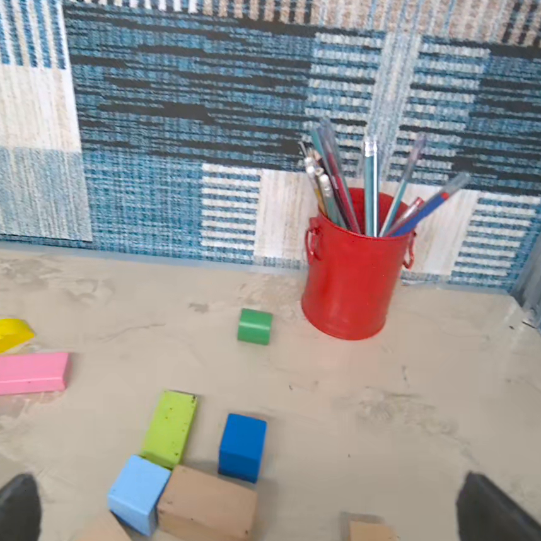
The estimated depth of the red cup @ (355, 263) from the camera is 0.387 m.
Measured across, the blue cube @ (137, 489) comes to 0.030 m.
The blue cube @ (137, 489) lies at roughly 0.269 m from the camera.
